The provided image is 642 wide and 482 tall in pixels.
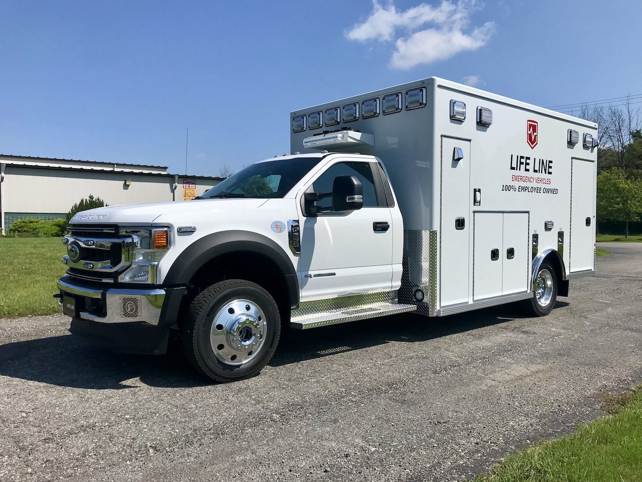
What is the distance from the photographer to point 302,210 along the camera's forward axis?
532cm

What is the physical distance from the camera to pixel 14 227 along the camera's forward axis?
33.7 m

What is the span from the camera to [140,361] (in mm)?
5371

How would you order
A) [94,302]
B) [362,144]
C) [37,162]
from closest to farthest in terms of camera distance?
1. [94,302]
2. [362,144]
3. [37,162]

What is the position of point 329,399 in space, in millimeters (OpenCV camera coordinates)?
(72, 1310, 4438)

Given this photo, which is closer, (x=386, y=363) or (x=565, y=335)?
(x=386, y=363)

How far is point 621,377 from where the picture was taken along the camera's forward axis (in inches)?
205

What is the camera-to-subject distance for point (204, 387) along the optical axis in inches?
184

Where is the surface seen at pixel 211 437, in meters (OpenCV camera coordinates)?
(-0.74, 1.34, 3.67)

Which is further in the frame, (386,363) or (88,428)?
(386,363)

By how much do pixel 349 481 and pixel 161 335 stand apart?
2.11 m

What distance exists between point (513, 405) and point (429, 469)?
1.45 m

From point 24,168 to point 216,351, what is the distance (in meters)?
38.6

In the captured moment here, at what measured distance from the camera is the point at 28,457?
331 centimetres

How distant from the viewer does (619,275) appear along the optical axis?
13.8 metres

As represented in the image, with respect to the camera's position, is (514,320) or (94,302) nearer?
(94,302)

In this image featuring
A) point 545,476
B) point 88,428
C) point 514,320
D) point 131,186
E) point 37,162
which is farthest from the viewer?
point 37,162

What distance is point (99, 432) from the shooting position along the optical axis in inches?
146

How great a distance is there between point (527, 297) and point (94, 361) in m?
5.83

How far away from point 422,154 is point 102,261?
12.1 feet

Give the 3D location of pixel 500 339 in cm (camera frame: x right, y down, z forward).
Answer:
(226, 124, 676)

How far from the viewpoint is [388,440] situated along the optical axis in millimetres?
3656

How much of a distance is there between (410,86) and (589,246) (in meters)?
4.92
